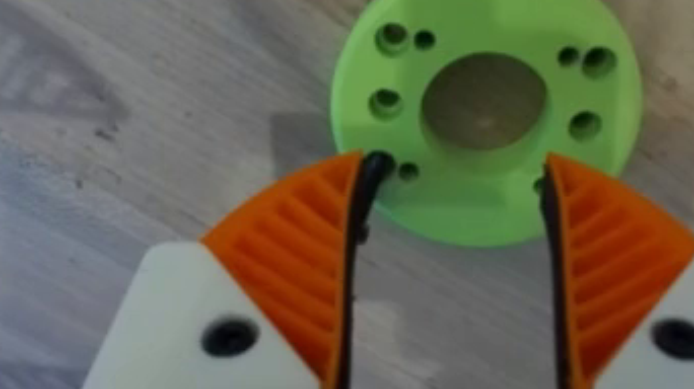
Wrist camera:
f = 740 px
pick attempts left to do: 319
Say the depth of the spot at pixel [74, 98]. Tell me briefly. Close to 0.235m.
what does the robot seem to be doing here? reaching for a green ring-shaped part
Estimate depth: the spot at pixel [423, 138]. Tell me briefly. 0.214m.
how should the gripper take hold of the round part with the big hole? close the fingers gently on its edges
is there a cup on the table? no, there isn't
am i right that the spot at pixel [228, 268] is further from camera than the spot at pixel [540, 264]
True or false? false
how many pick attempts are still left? there are 319 pick attempts left.
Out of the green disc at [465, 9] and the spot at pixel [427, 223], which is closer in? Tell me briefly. Pretty sure it's the green disc at [465, 9].
